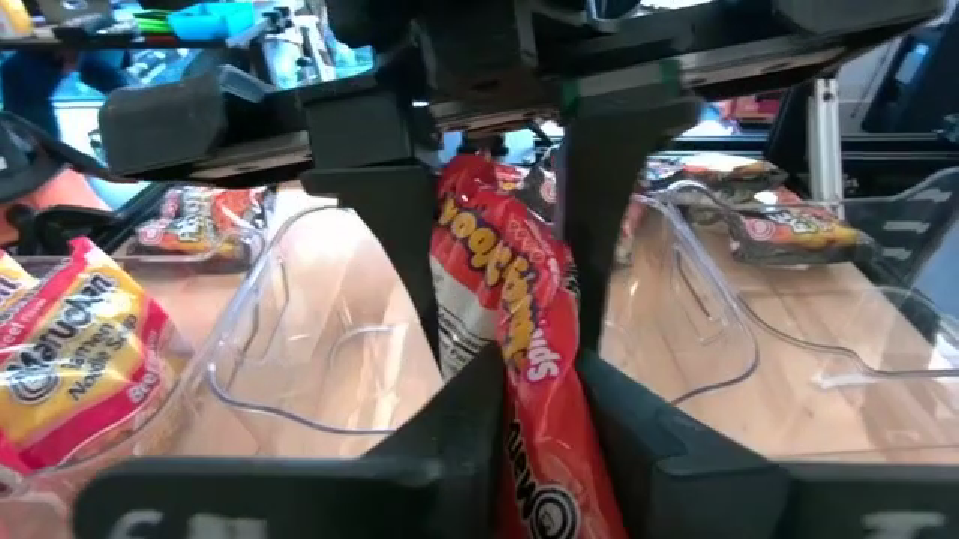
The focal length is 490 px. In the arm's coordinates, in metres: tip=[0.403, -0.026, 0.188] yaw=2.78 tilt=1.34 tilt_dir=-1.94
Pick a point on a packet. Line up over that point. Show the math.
Packet: at (502, 292)
Where the gripper would land: (528, 359)
Offset right in the picture ≈ -0.005 m
Offset up in the picture ≈ 0.005 m
Picture right, in the arm's axes = (cos(yaw), sin(yaw)) = (cos(2.78), sin(2.78)) = (-0.935, 0.354)
Picture up, in the arm's axes = (-sin(yaw), cos(yaw)) = (-0.354, -0.935)
Move = offset right × picture right + offset up × picture up = -0.005 × (-0.935, 0.354) + 0.005 × (-0.354, -0.935) = (0.003, -0.006) m
Goal = tip + move = (0.403, -0.026) + (0.003, -0.006) = (0.406, -0.032) m
Distance to move = √(0.003² + (-0.006)²) = 0.007 m
Already lined up (within 0.02 m)? 0.007 < 0.02, so yes
